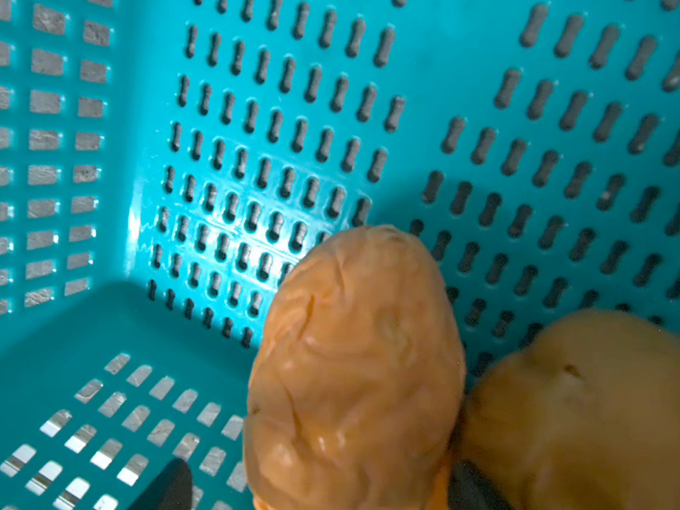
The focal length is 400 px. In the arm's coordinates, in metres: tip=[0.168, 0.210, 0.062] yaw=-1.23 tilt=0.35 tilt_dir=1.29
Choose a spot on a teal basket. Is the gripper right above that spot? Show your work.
Teal basket: pixel (101, 97)
Where the gripper would land: (329, 477)
Offset right in the image ~ -0.089 m
Offset up in the image ~ 0.085 m
Image right, in the arm's axes = (cos(yaw), sin(yaw)) = (cos(-1.23), sin(-1.23)) = (0.334, -0.942)
Image up, in the arm's axes = (-sin(yaw), cos(yaw)) = (0.942, 0.334)
Move = offset right * image right + offset up * image up = -0.089 * (0.334, -0.942) + 0.085 * (0.942, 0.334) = (0.050, 0.112) m
New position = tip + move = (0.168, 0.210) + (0.050, 0.112) = (0.218, 0.322) m
Distance to move = sqrt(0.050**2 + 0.112**2) = 0.123 m
Lined up (within 0.02 m)? 0.123 >= 0.02, so no
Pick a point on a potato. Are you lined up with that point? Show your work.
Potato: pixel (356, 382)
Where the gripper would land: (329, 477)
Offset right in the image ~ 0.005 m
Offset up in the image ~ 0.024 m
Image right, in the arm's axes = (cos(yaw), sin(yaw)) = (cos(-1.23), sin(-1.23)) = (0.334, -0.942)
Image up, in the arm's axes = (-sin(yaw), cos(yaw)) = (0.942, 0.334)
Move = offset right * image right + offset up * image up = 0.005 * (0.334, -0.942) + 0.024 * (0.942, 0.334) = (0.024, 0.003) m
New position = tip + move = (0.168, 0.210) + (0.024, 0.003) = (0.192, 0.213) m
Distance to move = sqrt(0.024**2 + 0.003**2) = 0.024 m
Lined up (within 0.02 m)? 0.024 >= 0.02, so no
